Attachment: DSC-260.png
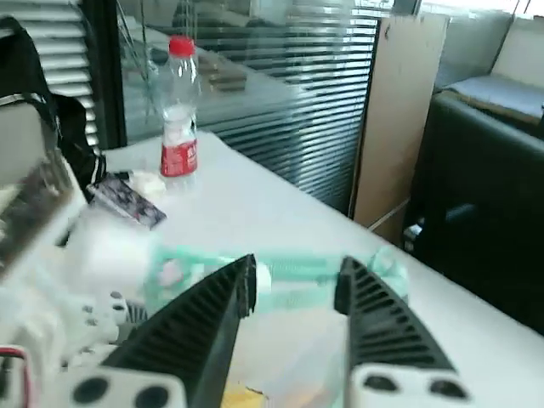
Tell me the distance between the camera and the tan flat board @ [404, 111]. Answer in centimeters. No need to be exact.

About 122 centimeters.

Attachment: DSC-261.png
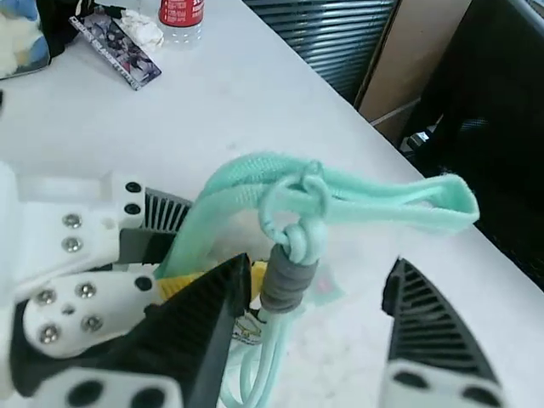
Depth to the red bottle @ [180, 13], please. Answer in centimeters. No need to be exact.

About 47 centimeters.

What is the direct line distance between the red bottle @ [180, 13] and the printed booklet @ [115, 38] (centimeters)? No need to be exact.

About 8 centimeters.

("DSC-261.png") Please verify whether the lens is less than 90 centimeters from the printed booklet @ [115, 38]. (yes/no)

Yes.

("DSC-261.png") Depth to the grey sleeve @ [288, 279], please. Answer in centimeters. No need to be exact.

About 14 centimeters.

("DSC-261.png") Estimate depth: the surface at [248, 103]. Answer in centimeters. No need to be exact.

About 49 centimeters.

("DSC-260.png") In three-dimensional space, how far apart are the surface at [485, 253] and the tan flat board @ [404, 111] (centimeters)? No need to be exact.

About 71 centimeters.

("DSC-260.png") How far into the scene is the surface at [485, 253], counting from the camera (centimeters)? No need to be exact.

About 62 centimeters.

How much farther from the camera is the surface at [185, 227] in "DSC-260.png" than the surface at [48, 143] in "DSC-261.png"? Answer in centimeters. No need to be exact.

16 centimeters.

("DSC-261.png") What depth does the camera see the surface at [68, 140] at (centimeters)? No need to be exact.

About 38 centimeters.

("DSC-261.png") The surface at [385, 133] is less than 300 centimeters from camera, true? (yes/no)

Yes.

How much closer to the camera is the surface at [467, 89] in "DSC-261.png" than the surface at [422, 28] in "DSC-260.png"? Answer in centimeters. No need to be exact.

55 centimeters.

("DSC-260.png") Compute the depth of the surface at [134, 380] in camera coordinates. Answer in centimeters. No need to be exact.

About 8 centimeters.

